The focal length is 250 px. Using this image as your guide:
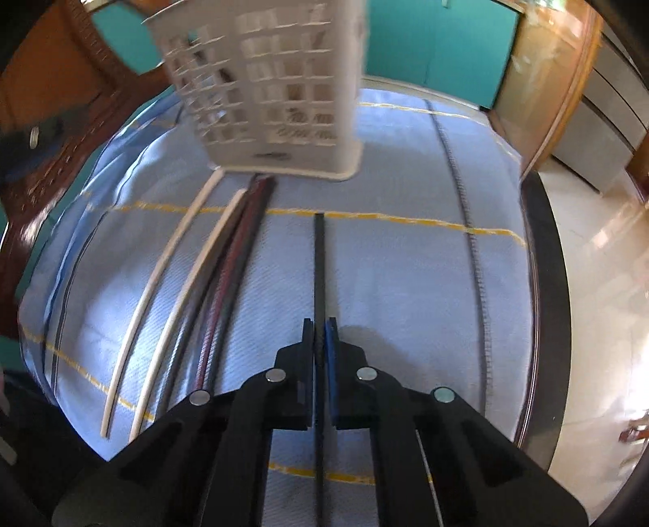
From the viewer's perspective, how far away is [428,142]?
0.195 m

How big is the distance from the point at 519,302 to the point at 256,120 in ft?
0.701

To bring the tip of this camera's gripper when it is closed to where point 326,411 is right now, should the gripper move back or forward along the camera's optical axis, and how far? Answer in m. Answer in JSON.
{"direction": "back", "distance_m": 0.021}

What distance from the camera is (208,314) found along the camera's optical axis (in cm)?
13.7

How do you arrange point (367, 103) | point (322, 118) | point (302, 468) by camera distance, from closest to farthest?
point (302, 468) < point (322, 118) < point (367, 103)

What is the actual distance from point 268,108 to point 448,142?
0.165 metres

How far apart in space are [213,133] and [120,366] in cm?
18.5

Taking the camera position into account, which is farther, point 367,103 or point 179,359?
point 367,103

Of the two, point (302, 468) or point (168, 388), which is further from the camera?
point (168, 388)

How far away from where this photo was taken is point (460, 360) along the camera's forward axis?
112mm

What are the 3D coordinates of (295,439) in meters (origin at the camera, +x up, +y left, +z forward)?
(-0.087, 0.012, 0.102)

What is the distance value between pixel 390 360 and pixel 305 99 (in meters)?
0.154

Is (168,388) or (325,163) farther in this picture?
(325,163)

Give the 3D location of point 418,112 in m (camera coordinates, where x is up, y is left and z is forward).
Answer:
(0.162, -0.104, 0.216)

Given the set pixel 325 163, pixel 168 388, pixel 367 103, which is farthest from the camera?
pixel 367 103

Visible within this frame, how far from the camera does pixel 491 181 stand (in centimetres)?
17.1

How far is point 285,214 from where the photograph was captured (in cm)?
16.8

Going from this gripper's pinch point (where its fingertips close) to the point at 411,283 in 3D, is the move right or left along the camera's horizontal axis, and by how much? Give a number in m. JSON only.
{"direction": "right", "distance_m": 0.051}

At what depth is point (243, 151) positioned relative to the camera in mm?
176

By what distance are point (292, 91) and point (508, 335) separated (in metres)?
0.194

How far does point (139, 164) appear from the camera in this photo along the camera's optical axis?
0.693 feet

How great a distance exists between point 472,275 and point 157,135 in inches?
14.46

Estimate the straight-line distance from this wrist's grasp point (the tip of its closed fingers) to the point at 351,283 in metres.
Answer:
0.032

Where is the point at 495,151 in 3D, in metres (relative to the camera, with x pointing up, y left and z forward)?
(0.116, -0.179, 0.192)

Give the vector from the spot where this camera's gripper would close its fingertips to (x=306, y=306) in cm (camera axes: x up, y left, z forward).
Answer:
(1.3, 0.9, 0.8)

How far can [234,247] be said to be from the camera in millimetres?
154

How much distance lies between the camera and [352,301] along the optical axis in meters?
0.135
